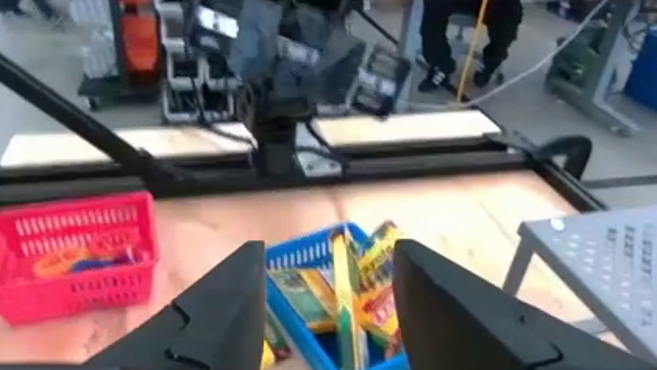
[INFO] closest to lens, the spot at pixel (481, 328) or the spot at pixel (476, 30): the spot at pixel (481, 328)
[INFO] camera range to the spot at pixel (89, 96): 2.45 metres
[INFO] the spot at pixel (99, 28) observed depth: 2.45 metres
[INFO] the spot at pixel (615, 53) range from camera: 2.97 metres
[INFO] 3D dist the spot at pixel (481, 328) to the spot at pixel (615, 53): 3.39 metres
